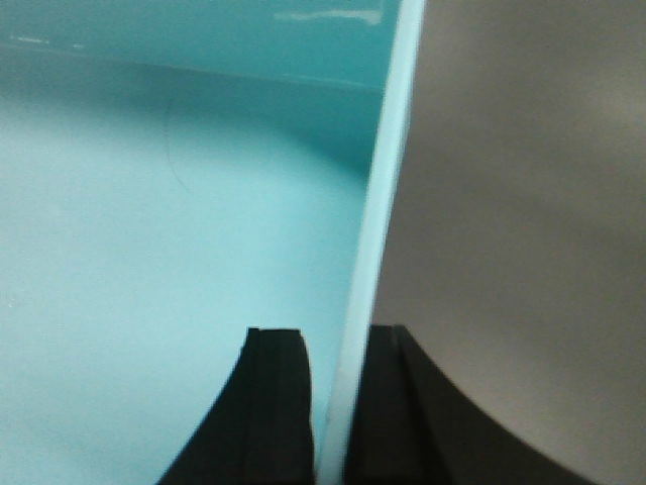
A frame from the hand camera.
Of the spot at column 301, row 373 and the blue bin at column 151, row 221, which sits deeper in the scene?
the blue bin at column 151, row 221

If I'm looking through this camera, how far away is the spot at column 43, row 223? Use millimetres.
~203 mm

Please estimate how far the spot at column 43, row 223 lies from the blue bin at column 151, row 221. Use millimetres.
~45 mm

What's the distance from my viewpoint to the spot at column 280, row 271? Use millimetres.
~203 mm

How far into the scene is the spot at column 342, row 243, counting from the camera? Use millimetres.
~206 mm

